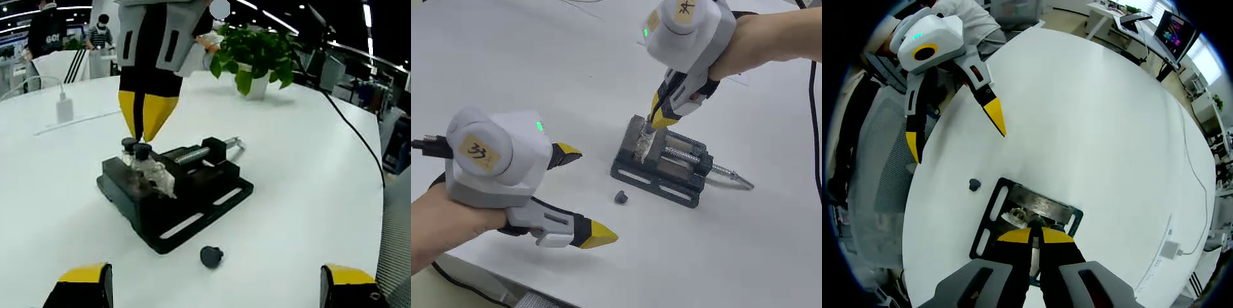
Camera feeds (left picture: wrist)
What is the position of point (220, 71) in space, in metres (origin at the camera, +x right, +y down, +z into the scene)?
(0.051, -0.298, 0.740)

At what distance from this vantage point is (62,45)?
68.89 inches

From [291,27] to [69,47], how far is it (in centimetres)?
471.3

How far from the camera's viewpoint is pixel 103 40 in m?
3.36

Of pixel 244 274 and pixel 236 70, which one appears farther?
pixel 236 70

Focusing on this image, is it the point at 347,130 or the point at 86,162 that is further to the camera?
the point at 347,130

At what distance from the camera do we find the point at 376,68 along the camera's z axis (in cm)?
371.9

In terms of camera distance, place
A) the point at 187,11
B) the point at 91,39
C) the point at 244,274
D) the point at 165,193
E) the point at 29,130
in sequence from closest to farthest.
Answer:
the point at 187,11 < the point at 244,274 < the point at 165,193 < the point at 29,130 < the point at 91,39

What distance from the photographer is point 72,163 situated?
0.28m

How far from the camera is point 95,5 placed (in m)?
3.92

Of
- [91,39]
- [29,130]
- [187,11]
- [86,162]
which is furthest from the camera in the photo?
[91,39]

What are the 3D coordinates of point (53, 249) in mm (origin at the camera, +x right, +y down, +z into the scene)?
(-142, 83, 149)

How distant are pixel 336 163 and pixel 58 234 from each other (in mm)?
469

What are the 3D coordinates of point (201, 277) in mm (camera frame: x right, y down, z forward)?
(-3, 99, 154)

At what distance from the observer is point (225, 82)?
1.09 m

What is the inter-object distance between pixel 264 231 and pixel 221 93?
66.2 cm

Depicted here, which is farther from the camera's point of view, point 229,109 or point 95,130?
point 229,109

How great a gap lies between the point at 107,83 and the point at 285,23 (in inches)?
203.48

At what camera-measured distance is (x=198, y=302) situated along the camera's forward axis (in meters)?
0.13

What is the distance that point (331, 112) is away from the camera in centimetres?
88.6

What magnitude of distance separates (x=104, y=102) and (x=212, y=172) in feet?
1.54

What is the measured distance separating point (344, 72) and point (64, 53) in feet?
16.11

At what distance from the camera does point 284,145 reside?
1.381 ft
